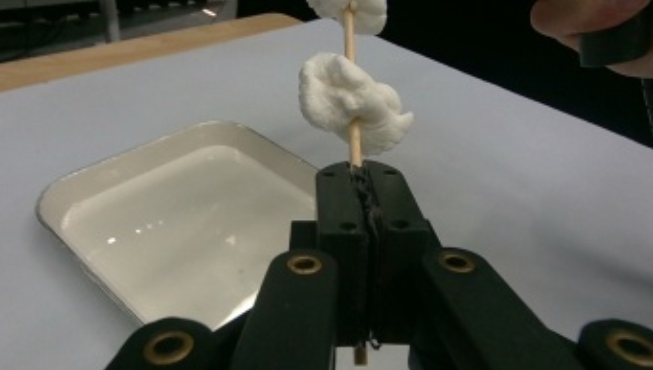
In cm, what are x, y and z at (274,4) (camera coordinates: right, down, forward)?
(-16.4, -56.8, 130.2)

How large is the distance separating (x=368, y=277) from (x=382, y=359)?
14.4 cm

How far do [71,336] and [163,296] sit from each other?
4.3 cm

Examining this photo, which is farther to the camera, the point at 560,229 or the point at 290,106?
the point at 290,106

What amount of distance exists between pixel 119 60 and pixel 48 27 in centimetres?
180.0

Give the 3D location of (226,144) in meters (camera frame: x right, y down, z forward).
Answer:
(-0.077, -0.031, 0.318)

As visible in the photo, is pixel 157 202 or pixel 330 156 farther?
pixel 330 156

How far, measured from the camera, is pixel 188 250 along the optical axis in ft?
0.775

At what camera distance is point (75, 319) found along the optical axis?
0.637ft

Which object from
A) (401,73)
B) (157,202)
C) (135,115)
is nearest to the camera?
(157,202)

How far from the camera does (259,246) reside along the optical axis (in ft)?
0.810

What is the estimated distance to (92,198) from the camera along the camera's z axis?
253 mm

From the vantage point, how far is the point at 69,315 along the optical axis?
0.195 metres

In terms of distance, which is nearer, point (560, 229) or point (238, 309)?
point (238, 309)

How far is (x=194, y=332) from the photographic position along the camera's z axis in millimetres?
59

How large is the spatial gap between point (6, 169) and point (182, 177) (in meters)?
0.111

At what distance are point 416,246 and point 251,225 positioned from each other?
0.635 ft

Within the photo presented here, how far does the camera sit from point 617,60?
175 millimetres

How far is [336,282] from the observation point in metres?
0.067

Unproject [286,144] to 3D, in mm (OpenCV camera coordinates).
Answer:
(-33, -33, 339)

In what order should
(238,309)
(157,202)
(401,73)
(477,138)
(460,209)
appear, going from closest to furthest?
(238,309) → (157,202) → (460,209) → (477,138) → (401,73)

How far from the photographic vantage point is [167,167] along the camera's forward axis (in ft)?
0.946

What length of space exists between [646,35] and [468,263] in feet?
0.528
